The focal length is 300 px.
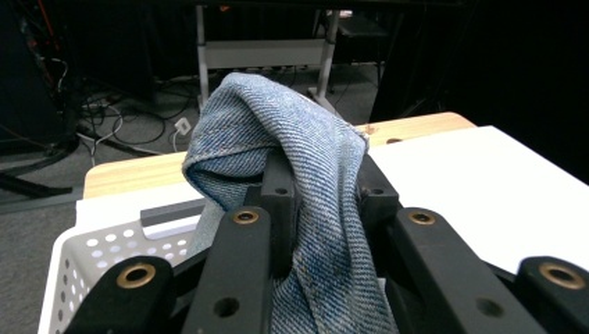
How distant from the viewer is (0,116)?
126.4cm

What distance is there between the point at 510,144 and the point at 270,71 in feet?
6.39

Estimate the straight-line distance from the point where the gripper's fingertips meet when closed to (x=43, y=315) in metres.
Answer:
0.23

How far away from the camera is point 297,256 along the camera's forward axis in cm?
8.2

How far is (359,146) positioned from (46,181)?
1.65 m

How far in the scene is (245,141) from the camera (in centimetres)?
10.3

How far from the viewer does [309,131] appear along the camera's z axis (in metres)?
0.09

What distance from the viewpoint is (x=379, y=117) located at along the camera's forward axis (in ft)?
5.62

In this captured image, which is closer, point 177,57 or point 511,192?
point 511,192

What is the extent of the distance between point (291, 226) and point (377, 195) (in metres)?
0.03

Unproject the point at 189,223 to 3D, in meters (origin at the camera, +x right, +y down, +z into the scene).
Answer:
(-0.108, 0.057, 0.310)

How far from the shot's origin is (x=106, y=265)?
293mm

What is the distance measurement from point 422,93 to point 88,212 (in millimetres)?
1557

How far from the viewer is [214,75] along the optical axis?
2230 millimetres

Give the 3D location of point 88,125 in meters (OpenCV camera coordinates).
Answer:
(-1.121, -0.225, 1.625)

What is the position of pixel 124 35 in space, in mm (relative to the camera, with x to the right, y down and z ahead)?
(-821, -635, 1441)

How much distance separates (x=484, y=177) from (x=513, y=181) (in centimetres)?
5.3

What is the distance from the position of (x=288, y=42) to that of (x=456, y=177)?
151.2 cm

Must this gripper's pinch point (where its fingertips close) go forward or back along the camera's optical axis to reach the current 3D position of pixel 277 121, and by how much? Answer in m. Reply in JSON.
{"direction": "back", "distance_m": 0.023}

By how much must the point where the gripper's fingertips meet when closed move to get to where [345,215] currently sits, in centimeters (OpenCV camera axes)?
(0.4, 0.6, -3.0)

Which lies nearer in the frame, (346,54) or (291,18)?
(291,18)

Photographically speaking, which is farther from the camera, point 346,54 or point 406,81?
point 346,54

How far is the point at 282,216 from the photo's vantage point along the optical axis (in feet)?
0.26

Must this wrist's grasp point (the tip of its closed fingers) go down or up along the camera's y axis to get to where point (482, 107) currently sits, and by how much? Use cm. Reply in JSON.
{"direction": "up", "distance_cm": 25.9}

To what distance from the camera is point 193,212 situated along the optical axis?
0.985 ft

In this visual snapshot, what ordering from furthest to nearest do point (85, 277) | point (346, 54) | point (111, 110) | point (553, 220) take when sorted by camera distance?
point (346, 54)
point (111, 110)
point (553, 220)
point (85, 277)

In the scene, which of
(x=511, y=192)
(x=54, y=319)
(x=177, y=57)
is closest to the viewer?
(x=54, y=319)
